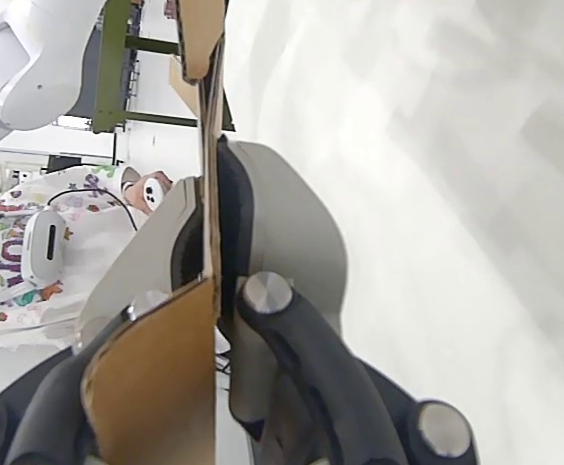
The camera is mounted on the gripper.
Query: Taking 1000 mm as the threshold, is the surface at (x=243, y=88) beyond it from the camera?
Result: nope
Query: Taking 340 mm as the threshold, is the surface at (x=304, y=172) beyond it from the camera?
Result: yep
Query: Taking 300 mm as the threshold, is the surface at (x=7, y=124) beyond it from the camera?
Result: yep
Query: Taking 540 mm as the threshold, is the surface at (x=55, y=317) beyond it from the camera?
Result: yep
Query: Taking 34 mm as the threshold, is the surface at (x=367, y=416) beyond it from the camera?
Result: yep
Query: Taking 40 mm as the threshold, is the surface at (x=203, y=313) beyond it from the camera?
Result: yep
